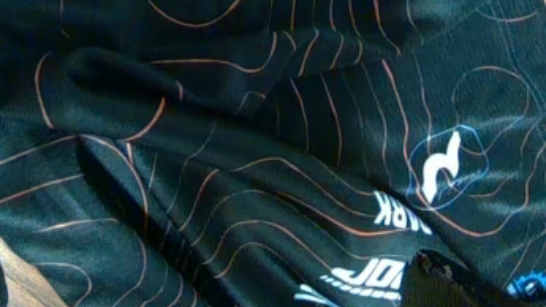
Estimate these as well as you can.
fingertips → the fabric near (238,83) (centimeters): 9
